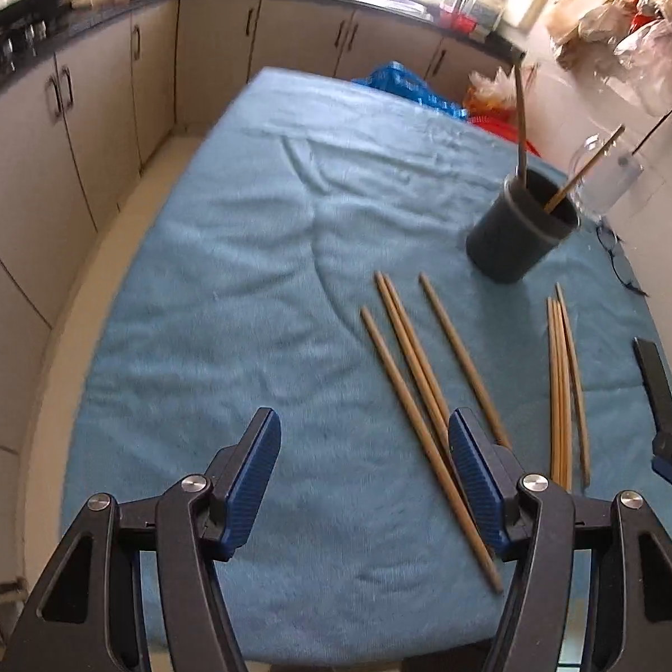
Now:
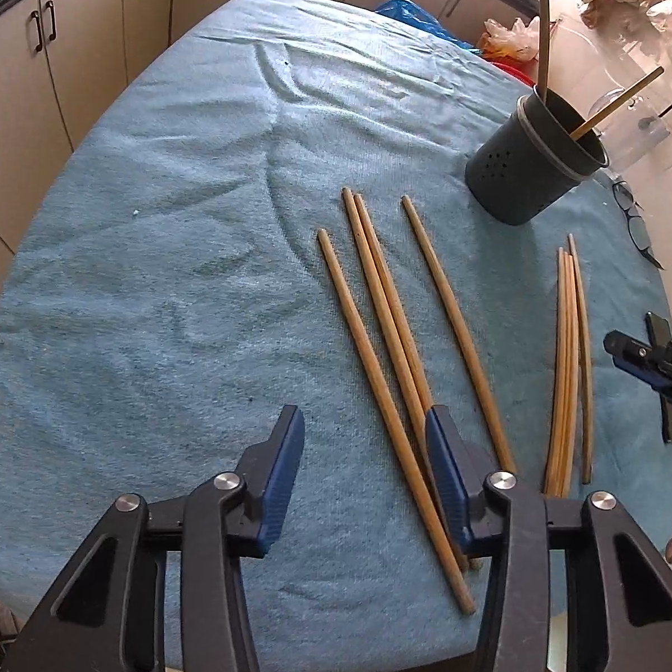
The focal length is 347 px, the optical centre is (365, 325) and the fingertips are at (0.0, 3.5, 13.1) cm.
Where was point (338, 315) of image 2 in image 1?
[382, 371]
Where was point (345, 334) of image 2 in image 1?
[388, 384]
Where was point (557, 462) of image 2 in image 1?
[558, 471]
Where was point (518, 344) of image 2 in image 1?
[518, 381]
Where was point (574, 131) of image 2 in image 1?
[549, 204]
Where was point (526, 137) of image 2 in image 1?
[512, 215]
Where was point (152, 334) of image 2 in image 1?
[245, 392]
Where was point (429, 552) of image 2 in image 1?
[464, 541]
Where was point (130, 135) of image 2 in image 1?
[194, 227]
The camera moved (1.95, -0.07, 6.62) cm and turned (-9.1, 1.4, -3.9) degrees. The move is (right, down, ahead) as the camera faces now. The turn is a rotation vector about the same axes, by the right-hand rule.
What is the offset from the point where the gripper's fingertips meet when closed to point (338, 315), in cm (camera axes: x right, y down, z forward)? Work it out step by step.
In image 1: (382, 371)
Lens distortion: small
With the camera's turn undone = (382, 371) rotated by (9.1, -1.4, 3.9) degrees = (372, 316)
Disparity in x = 372 − 338 = 34 px
Pixels from centre = 372 − 365 = 7 px
Depth = (focal length × move right − pixels from centre × move ahead) / disparity = (347 × 1.95 − 7 × 6.62) / 34 = (676.65 − 46.34) / 34 = 630.31 / 34 = 18.5 cm
Right of the camera = (x − centre x) × depth / focal length = (338 − 365) × 18.5 / 347 = -1.4 cm
Down from the camera = (y − centre y) × depth / focal length = (315 − 325) × 18.5 / 347 = -0.5 cm
From the fingertips = (right, down, depth) − fingertips = (-1.4, -0.5, 18.5) − (0.0, 3.5, 13.1) = (-1.4, -4.0, 5.4) cm
Between the fingers? no
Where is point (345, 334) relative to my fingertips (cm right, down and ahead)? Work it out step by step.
In image 1: (388, 384)
Lens distortion: small
With the camera's turn undone = (388, 384) rotated by (9.1, -1.4, 3.9) degrees = (377, 329)
Disparity in x = 377 − 345 = 32 px
Pixels from centre = 377 − 365 = 12 px
Depth = (focal length × move right − pixels from centre × move ahead) / disparity = (347 × 1.95 − 12 × 6.62) / 32 = (676.65 − 79.44) / 32 = 597.21 / 32 = 18.7 cm
Right of the camera = (x − centre x) × depth / focal length = (345 − 365) × 18.7 / 347 = -1.1 cm
Down from the camera = (y − centre y) × depth / focal length = (334 − 325) × 18.7 / 347 = 0.5 cm
From the fingertips = (right, down, depth) − fingertips = (-1.1, 0.5, 18.7) − (0.0, 3.5, 13.1) = (-1.1, -3.0, 5.6) cm
Between the fingers? no
